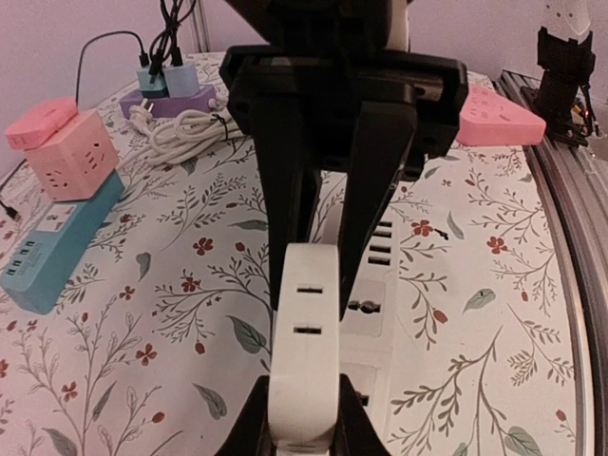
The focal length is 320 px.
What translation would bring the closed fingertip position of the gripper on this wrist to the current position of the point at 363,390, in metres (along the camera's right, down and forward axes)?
(0.027, 0.022, 0.037)

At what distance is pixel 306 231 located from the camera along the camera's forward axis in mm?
131

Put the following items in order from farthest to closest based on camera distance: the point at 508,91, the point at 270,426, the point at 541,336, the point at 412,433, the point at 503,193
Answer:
the point at 508,91 → the point at 503,193 → the point at 541,336 → the point at 412,433 → the point at 270,426

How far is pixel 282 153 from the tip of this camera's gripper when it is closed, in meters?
0.081

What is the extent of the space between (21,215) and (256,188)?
0.959ft

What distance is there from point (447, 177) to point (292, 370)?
269 millimetres

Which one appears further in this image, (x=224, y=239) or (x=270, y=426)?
(x=224, y=239)

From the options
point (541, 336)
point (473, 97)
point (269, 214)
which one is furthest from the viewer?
point (473, 97)

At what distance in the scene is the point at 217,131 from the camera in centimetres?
32.8

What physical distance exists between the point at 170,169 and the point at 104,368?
213 mm

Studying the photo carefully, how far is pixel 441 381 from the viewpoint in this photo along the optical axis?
155mm

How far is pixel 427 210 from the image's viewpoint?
25.4 cm

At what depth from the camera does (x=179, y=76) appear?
0.369 metres

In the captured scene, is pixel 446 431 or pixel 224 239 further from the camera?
pixel 224 239

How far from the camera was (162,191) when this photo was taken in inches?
11.48

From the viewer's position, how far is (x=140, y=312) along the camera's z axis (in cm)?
19.8

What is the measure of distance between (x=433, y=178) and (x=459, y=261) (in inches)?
3.97

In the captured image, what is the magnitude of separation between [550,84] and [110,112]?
2.331 ft

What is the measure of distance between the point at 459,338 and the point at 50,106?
0.368m

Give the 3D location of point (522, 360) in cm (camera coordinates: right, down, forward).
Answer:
(13.6, 8.4, 15.5)

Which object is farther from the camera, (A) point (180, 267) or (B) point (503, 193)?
(B) point (503, 193)

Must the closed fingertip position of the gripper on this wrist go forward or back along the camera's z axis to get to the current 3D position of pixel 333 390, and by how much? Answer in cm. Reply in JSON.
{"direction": "back", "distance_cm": 2.4}

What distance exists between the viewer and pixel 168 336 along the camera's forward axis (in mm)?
184

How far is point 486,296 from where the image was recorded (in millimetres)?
191

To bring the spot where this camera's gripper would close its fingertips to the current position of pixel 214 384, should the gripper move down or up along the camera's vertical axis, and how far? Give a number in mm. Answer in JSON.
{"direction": "down", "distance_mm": 37}

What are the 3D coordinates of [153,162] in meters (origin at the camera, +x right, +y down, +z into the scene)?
(-0.155, -0.064, 0.314)

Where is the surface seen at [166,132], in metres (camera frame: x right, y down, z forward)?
(-0.164, -0.112, 0.365)
